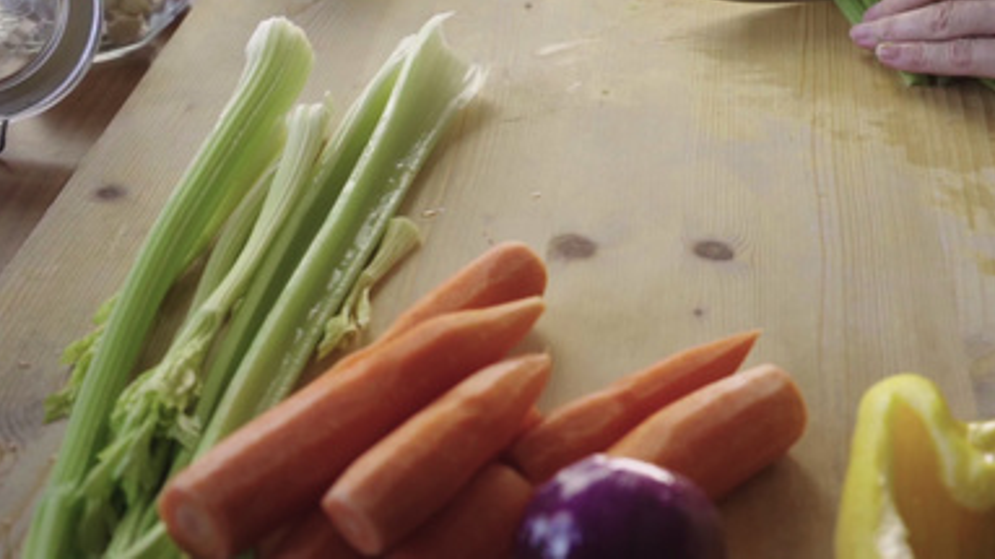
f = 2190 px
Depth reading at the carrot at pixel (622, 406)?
71.8 cm or so.
